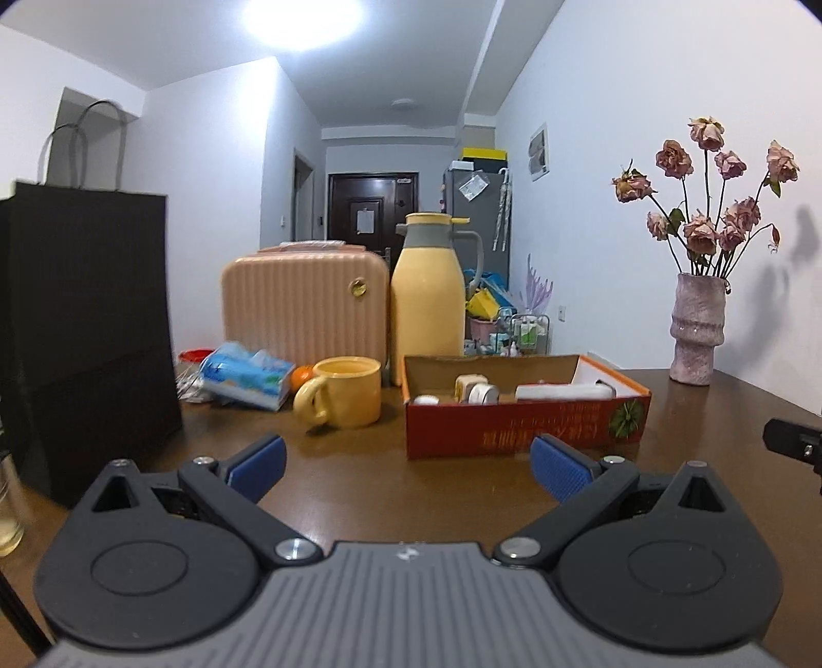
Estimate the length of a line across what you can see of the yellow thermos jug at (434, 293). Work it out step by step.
True size: about 25.1 cm
Opposite edges: (428, 355), (443, 214)
Size in the image = sqrt((443 - 428)^2 + (355 - 214)^2) = 142 px
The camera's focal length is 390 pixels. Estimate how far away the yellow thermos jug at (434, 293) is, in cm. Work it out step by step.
Depth = focal length * true size / size in the image = 390 * 25.1 / 142 = 68.9 cm
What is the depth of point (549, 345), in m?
2.212
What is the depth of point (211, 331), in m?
2.772
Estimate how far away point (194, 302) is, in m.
2.721
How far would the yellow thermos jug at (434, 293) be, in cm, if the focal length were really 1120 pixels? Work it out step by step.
Depth = focal length * true size / size in the image = 1120 * 25.1 / 142 = 198.0 cm
